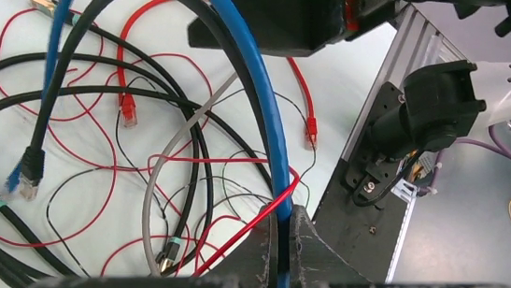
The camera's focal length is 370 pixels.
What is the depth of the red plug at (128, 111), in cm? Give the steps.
Real size ≈ 3.4 cm
Edges: (126, 93), (130, 127)
Size in the image = √((130 - 126)² + (127 - 93)²) = 34 px
Distance = focal length · real size / size in the image = 370 · 3.4 / 34 = 37.0 cm
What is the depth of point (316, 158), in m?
0.46
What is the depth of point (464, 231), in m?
0.54
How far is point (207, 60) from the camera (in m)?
0.42
